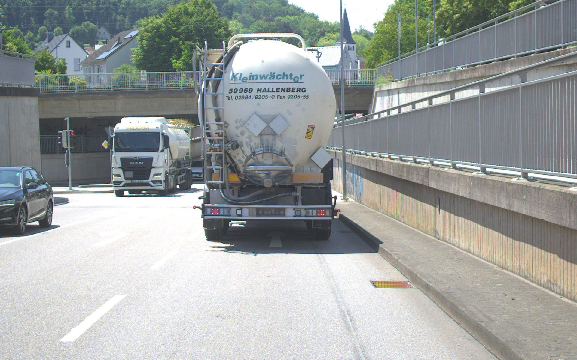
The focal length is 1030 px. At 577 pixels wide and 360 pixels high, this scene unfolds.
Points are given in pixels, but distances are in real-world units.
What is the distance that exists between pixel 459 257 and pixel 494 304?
16.2ft

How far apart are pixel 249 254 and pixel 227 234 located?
276cm

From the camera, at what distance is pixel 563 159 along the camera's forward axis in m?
10.6

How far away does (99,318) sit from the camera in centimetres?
1008

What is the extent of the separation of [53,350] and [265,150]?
9806 millimetres

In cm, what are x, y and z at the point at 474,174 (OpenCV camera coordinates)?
(287, -3, 1571)

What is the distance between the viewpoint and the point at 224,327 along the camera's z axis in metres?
9.79

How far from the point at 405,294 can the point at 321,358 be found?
4179 mm

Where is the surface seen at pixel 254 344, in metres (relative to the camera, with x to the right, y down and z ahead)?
(-0.27, 1.41, 8.70)

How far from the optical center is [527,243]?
11981 mm

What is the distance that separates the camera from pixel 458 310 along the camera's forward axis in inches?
405

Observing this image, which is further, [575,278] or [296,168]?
[296,168]

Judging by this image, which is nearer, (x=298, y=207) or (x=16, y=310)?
(x=16, y=310)

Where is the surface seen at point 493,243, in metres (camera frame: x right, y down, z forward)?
(2.80, 0.90, 13.93)

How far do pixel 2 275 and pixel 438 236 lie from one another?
332 inches

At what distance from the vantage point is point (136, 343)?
8746mm

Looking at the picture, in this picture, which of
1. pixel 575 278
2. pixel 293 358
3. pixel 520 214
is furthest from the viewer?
pixel 520 214

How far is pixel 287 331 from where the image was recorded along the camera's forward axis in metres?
9.45

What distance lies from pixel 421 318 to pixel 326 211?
763cm

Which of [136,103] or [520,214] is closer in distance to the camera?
[520,214]

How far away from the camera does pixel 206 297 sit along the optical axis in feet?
38.5

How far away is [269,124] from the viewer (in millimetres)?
17784

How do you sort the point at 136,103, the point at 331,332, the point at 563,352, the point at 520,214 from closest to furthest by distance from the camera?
the point at 563,352
the point at 331,332
the point at 520,214
the point at 136,103
